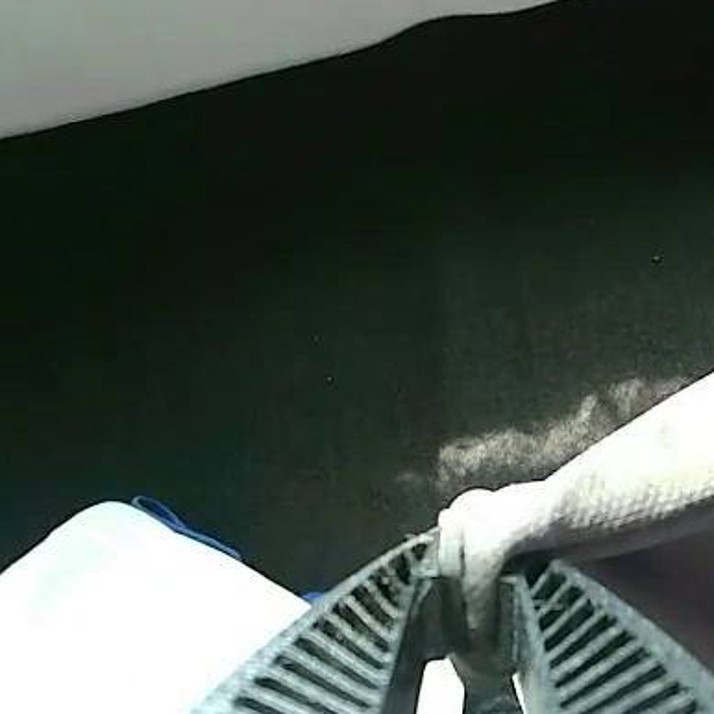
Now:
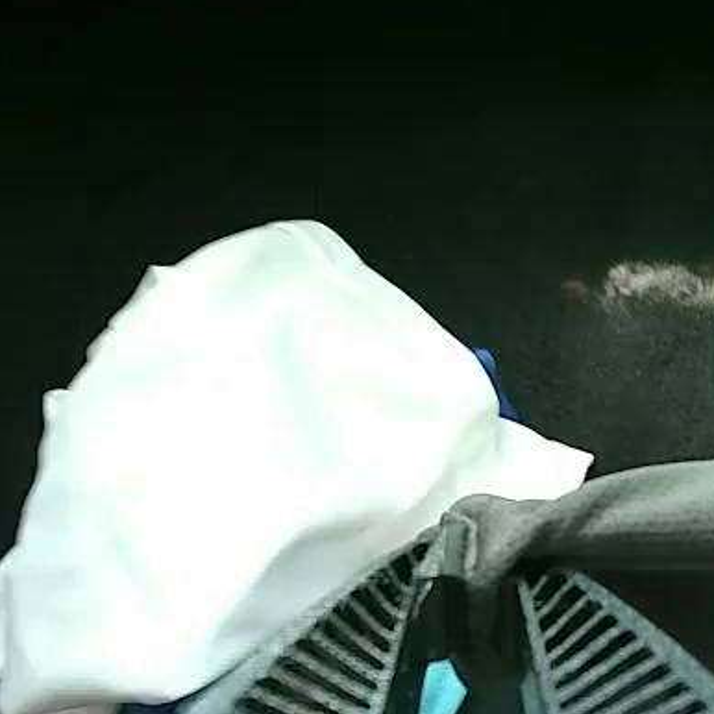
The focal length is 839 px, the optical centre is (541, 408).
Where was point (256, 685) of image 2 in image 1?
on the gripper
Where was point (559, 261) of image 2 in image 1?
[385, 455]
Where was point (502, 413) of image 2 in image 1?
hidden
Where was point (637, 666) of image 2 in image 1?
on the gripper
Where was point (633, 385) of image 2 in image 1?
hidden
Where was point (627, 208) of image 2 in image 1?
[440, 377]
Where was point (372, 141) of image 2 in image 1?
[159, 370]
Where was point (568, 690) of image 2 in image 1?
on the gripper
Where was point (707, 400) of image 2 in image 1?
hidden
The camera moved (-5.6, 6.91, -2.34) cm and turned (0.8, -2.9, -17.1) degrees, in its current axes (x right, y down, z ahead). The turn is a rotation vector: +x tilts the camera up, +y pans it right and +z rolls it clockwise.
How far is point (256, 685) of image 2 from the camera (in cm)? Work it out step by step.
Same point in image 1: it moves with the camera, so can't triangulate
Depth ≈ 9.1 cm
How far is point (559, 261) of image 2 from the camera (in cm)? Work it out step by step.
Same point in image 1: (385, 455)
Lens distortion: small
With the camera's turn undone = (385, 455) rotated by (-0.8, 2.9, 17.1) degrees = (419, 425)
Shift in y = 425 - 261 = 164 px
Pixels from centre = 425 - 408 = 17 px
Depth = (focal length · move down - pixels from centre · move ahead) / shift = (839 · 6.91 - 17 · (-2.34)) / 164 = (5797.49 - (-39.78)) / 164 = 5837.27 / 164 = 35.6 cm
